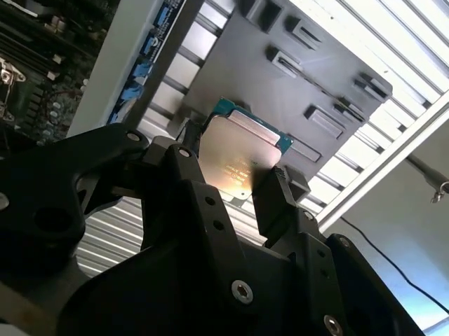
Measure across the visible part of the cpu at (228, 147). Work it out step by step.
Physical span ≈ 3.8 cm
Opposite edges: (201, 131), (266, 169)
Apparent span = sqrt((266 - 201)^2 + (169 - 131)^2) = 75 px
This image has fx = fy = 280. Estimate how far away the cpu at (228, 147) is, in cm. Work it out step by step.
Distance = focal length * physical span / apparent span = 280 * 3.8 / 75 = 14.2 cm
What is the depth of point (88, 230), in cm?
45.8
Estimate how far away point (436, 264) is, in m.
1.823
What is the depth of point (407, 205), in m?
1.541
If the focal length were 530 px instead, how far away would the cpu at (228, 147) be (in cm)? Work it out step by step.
Distance = focal length * physical span / apparent span = 530 * 3.8 / 75 = 26.9 cm
